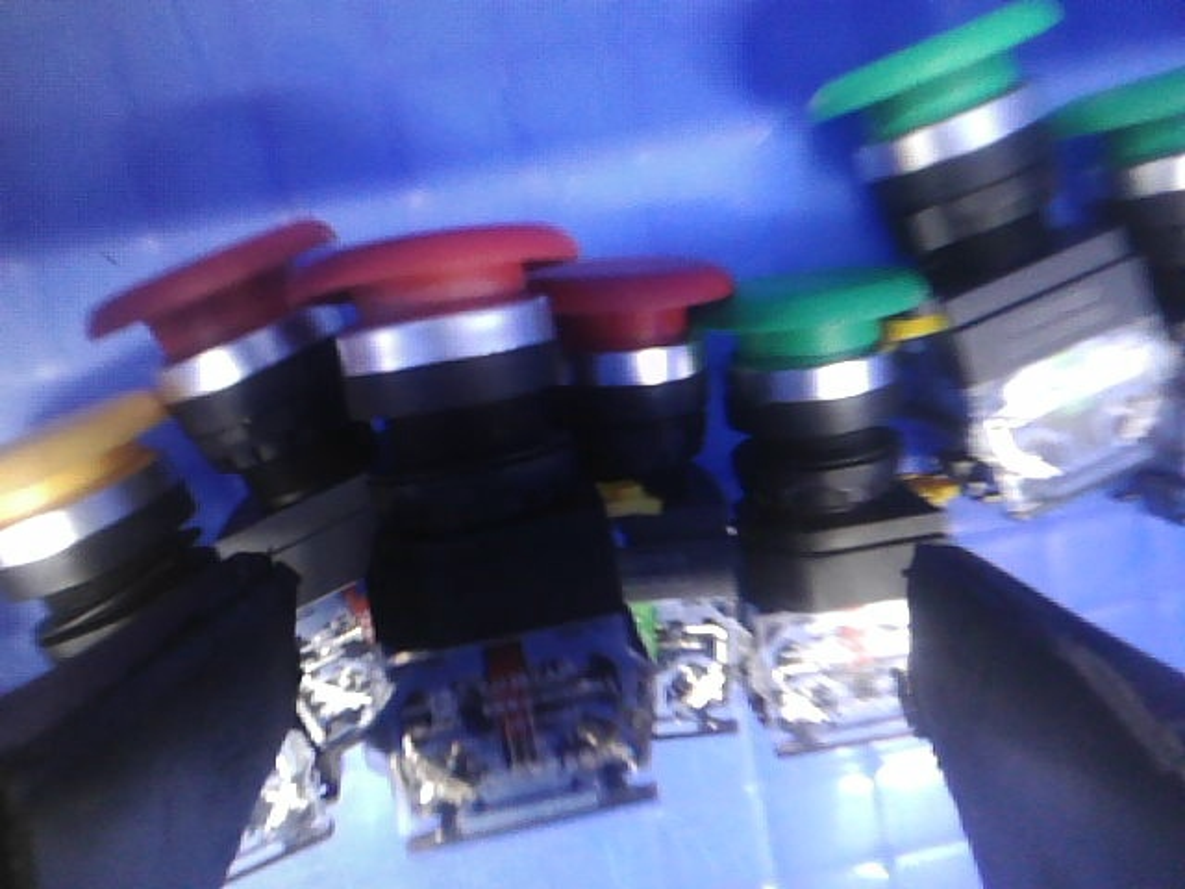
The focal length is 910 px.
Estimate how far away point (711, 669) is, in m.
0.147
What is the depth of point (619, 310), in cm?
13.0
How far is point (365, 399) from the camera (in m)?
0.110
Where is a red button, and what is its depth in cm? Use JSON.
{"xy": [228, 295], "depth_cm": 12.6}
